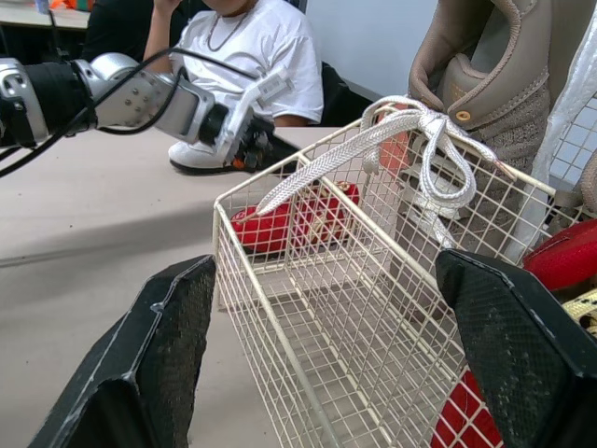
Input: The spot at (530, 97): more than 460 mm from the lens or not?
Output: No.
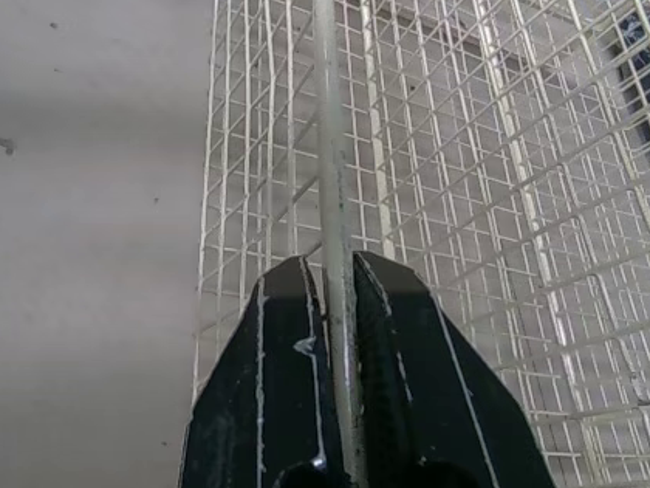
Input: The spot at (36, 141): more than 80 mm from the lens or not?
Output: Yes.
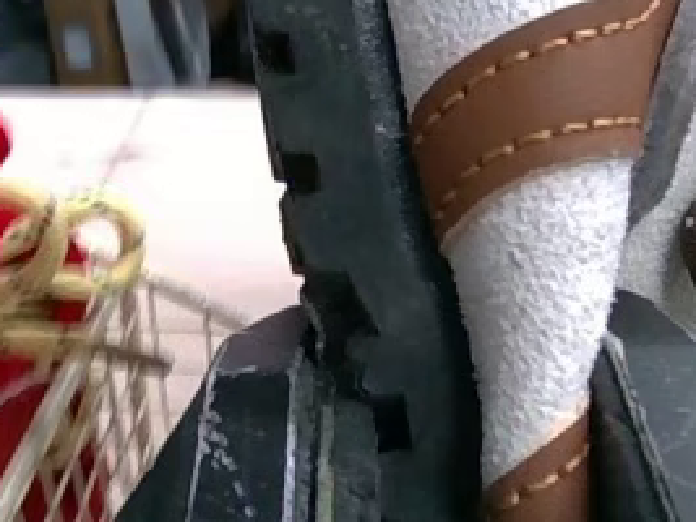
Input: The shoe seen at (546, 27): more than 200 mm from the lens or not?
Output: No.
